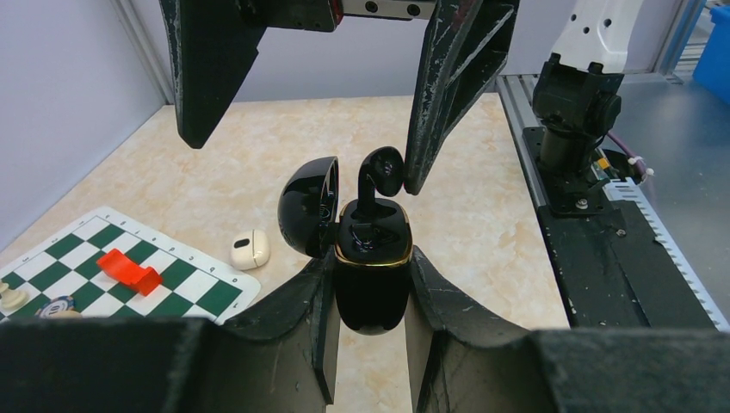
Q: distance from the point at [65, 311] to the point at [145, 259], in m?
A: Around 0.094 meters.
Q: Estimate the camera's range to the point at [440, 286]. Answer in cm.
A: Around 9.8 centimeters.
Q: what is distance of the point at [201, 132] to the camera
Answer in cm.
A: Around 15.8 centimeters.
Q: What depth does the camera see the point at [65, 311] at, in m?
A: Around 0.398 meters.
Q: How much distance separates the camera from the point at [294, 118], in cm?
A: Around 70.4 centimeters.
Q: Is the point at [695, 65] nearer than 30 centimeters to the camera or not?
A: Nope.
